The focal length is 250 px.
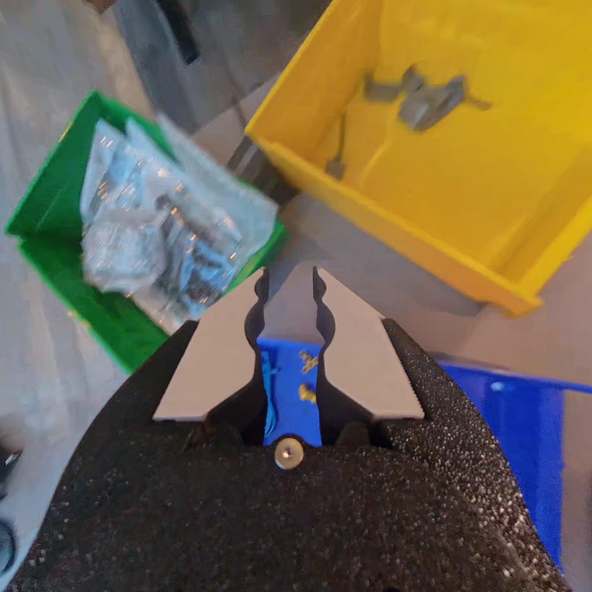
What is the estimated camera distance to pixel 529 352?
24.6 cm

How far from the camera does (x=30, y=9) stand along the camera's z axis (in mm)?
1743

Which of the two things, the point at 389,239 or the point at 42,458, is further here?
the point at 42,458

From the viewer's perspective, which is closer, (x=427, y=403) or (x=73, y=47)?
(x=427, y=403)

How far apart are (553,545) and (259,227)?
35.4cm

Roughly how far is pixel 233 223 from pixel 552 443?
1.144 feet

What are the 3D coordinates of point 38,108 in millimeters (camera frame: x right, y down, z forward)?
(-1649, -1200, 1592)

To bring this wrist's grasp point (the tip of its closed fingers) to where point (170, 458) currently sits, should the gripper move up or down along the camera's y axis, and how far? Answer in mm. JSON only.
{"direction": "down", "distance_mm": 50}

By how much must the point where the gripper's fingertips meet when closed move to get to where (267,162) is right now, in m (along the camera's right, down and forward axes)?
(-0.032, -0.137, 0.130)

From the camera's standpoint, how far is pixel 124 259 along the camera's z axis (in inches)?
10.82

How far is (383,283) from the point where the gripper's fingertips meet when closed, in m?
0.170

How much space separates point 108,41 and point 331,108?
211.4 centimetres

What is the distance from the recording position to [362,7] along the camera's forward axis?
24.9cm

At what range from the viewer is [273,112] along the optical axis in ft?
0.802

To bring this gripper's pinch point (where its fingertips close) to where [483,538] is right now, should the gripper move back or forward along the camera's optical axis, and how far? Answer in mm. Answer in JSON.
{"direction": "back", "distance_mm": 111}

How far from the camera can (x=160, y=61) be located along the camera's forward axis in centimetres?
136.7

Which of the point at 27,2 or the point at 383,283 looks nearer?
the point at 383,283

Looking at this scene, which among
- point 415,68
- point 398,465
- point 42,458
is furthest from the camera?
point 42,458

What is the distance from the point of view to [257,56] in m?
1.210

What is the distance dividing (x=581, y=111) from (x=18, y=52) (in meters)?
3.047

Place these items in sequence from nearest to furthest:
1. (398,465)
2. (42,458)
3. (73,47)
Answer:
(398,465) → (42,458) → (73,47)

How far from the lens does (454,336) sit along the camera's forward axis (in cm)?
26.4

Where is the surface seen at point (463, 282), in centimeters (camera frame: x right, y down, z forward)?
(15.5, -1.3, 22.9)

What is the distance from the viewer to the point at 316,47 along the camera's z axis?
0.238 metres

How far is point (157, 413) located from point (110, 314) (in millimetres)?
293

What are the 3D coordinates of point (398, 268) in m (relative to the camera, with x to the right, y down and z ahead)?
(0.118, -0.031, 0.286)

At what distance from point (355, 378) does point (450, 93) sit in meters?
0.364
